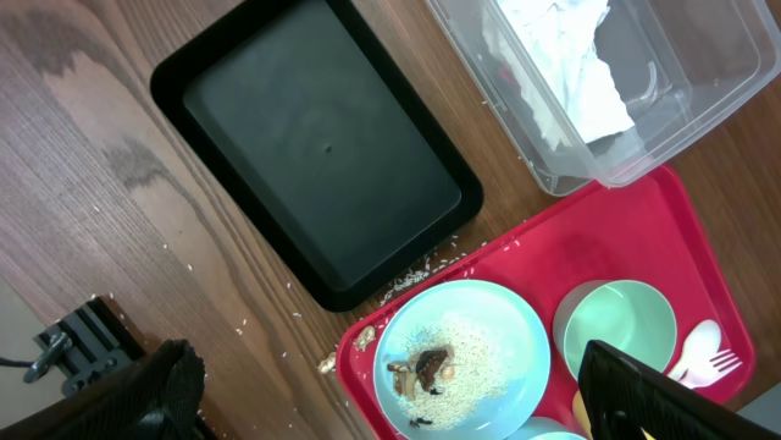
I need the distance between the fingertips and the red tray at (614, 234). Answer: The gap is 16.4 in.
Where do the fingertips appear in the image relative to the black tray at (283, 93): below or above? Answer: In the image, the fingertips are below the black tray at (283, 93).
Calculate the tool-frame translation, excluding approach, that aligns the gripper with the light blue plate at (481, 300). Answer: The sideways and vertical offset from the gripper's axis to the light blue plate at (481, 300) is 3.7 in to the right and 7.3 in down.
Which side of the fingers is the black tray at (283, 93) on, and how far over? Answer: From here, 4.2 in to the left.
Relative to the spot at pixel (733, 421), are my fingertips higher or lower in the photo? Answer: In the photo, the fingertips appear higher than the spot at pixel (733, 421).
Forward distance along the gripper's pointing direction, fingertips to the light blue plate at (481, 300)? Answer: The light blue plate at (481, 300) is 10.5 in ahead.
